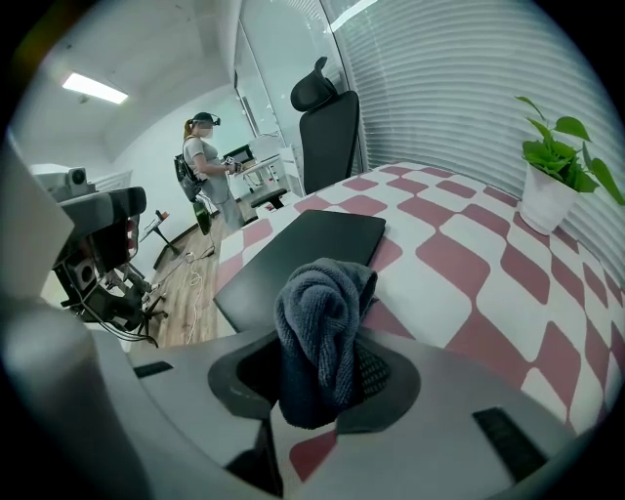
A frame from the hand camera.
Which one's nearer, the bunched grey-blue cloth seen at (322, 313) or the spot at (416, 254)?
the bunched grey-blue cloth seen at (322, 313)
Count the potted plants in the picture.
There is one potted plant.
Can you tell how far the spot at (258, 154) is from the camera? No need to be exact.
1.35 m
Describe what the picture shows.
A gripper holds a bunched grey-blue cloth beside a table with a red and white checked covering, a flat black object and a potted plant, while a person stands in the background of the room.
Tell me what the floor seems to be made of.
The floor seems to be made of wood or wood-look planks.
ok so the spot at (354, 372) and the spot at (315, 207), which one is further away from the camera in this shot
the spot at (315, 207)
